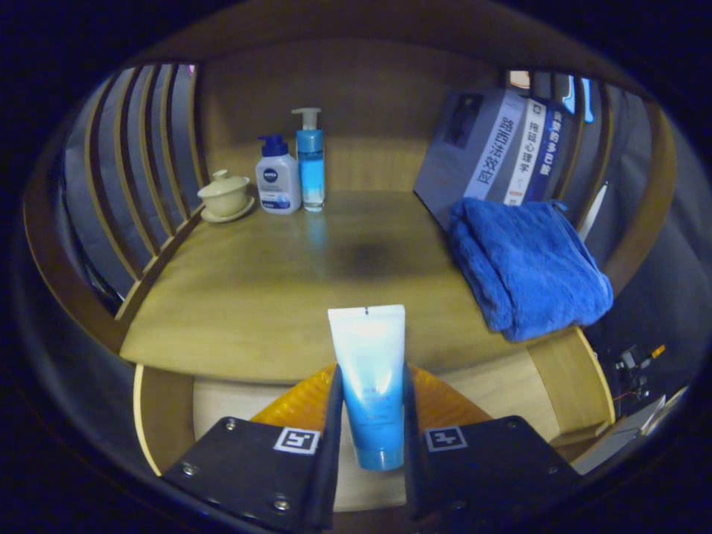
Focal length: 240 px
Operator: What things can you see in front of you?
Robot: I can see a tube in my gripper, a lidded cup on a saucer, two pump bottles, some books and a folded cloth on a wooden surface.
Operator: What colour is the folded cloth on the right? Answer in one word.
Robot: Blue
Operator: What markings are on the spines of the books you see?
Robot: The book spines have Chinese characters printed along them.
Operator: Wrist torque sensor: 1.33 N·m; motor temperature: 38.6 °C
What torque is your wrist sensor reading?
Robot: 1.33 N·m
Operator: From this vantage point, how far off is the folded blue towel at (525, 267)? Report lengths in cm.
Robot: 17.2 centimeters
